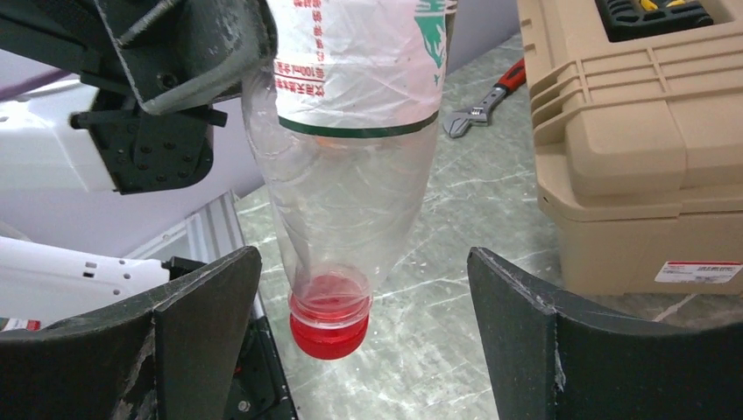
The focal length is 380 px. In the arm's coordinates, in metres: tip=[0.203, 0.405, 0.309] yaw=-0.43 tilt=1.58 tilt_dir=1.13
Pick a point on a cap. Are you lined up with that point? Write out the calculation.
Cap: pixel (329, 345)
Spot straight below the gripper: (363, 255)
Offset right in the picture ≈ -0.014 m
Offset up in the picture ≈ -0.032 m
Picture right, in the arm's axes = (cos(yaw), sin(yaw)) = (cos(-0.43), sin(-0.43)) = (0.909, -0.417)
Picture up, in the arm's axes = (-sin(yaw), cos(yaw)) = (0.417, 0.909)
Move = offset right × picture right + offset up × picture up = -0.014 × (0.909, -0.417) + (-0.032) × (0.417, 0.909) = (-0.026, -0.023) m
New position = tip + move = (0.203, 0.405) + (-0.026, -0.023) = (0.177, 0.382) m
Length of the move = √((-0.026)² + (-0.023)²) = 0.035 m
Lined up (within 0.02 m)? 0.035 ≥ 0.02, so no
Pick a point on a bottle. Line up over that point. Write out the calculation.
Bottle: pixel (342, 102)
Spot straight below the gripper: (363, 255)
Offset right in the picture ≈ 0.024 m (as if seen from straight overhead; perspective puts the point's pixel left of the landing spot)
Offset up in the picture ≈ -0.016 m (as if seen from straight overhead; perspective puts the point's pixel above the landing spot)
Picture right, in the arm's axes = (cos(yaw), sin(yaw)) = (cos(-0.43), sin(-0.43)) = (0.909, -0.417)
Picture up, in the arm's axes = (-sin(yaw), cos(yaw)) = (0.417, 0.909)
Move = offset right × picture right + offset up × picture up = 0.024 × (0.909, -0.417) + (-0.016) × (0.417, 0.909) = (0.015, -0.025) m
New position = tip + move = (0.203, 0.405) + (0.015, -0.025) = (0.218, 0.380) m
Length of the move = √(0.015² + (-0.025)²) = 0.029 m
Lined up before moving (within 0.02 m)? 0.029 ≥ 0.02, so no
